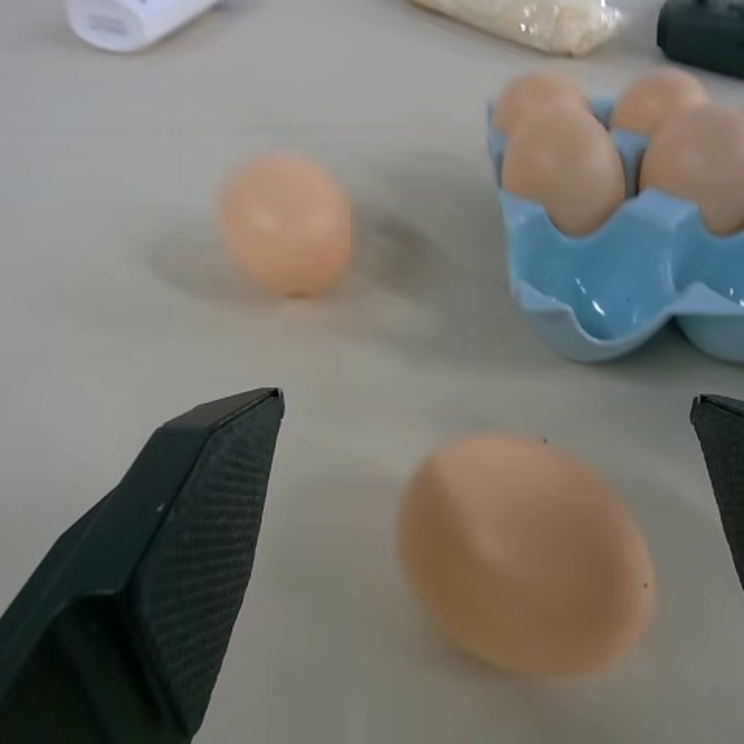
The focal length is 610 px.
Q: please estimate depth for the light-brown egg @ (561, 163)
(A) 10.8 cm (B) 18.8 cm
A: (B)
Q: I'm about to grab the light-brown egg @ (561, 163). How wide is it?
(A) 12.9 cm (B) 7.3 cm (C) 4.1 cm (D) 2.4 cm
A: (C)
